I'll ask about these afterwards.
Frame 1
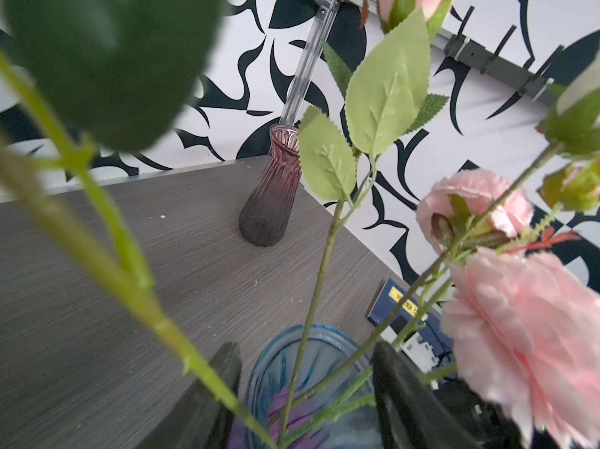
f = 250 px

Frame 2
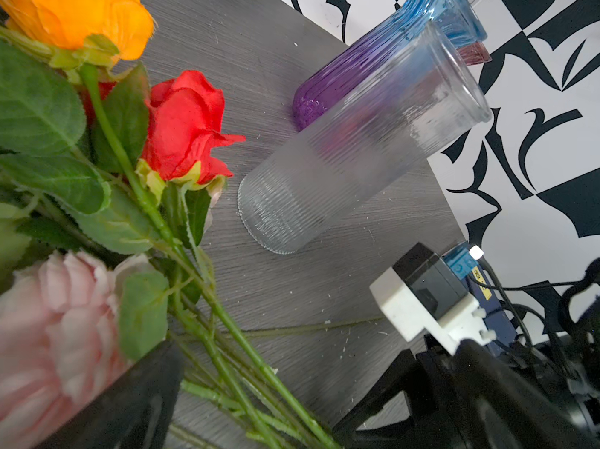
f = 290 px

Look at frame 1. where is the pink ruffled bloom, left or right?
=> right
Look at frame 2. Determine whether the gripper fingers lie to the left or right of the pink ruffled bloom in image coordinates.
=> right
